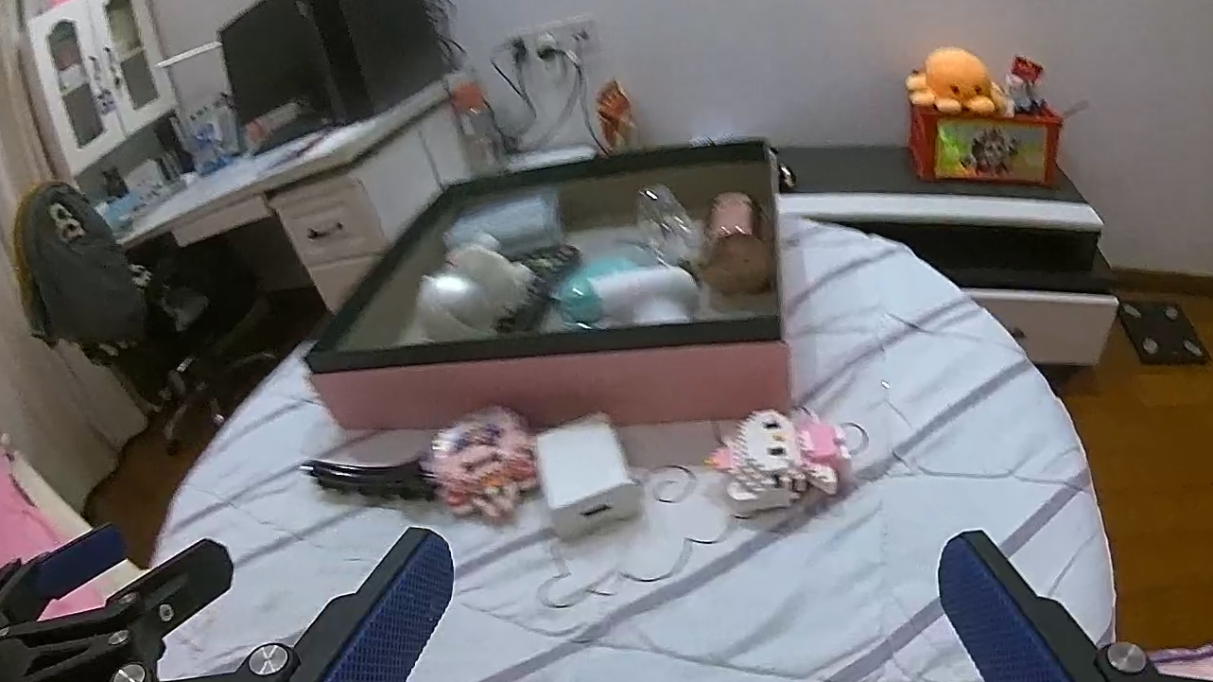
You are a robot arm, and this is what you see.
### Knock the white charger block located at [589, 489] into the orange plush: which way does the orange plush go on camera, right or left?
Right

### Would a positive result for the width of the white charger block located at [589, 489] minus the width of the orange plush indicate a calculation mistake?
Yes

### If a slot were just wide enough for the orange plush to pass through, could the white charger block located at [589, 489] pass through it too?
Yes

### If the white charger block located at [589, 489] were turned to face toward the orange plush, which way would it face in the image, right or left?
Right

